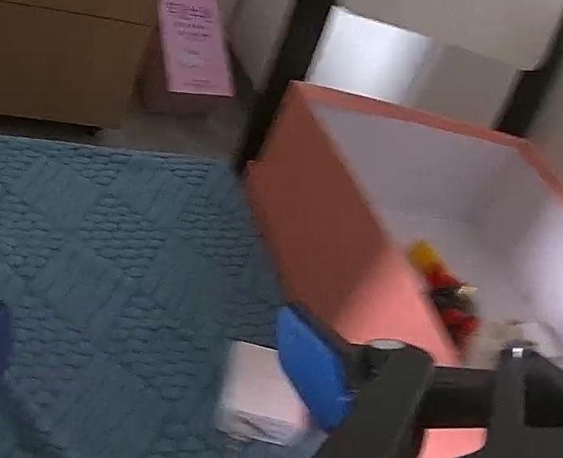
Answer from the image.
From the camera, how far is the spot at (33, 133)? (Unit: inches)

43.0 inches.

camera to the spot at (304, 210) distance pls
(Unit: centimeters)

Around 45.8 centimeters.

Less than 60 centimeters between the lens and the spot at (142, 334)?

Yes.

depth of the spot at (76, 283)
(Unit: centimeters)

About 39.7 centimeters.

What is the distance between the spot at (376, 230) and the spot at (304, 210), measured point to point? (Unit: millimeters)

Approximately 91 millimeters.

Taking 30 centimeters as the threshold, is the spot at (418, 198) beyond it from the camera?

Yes.

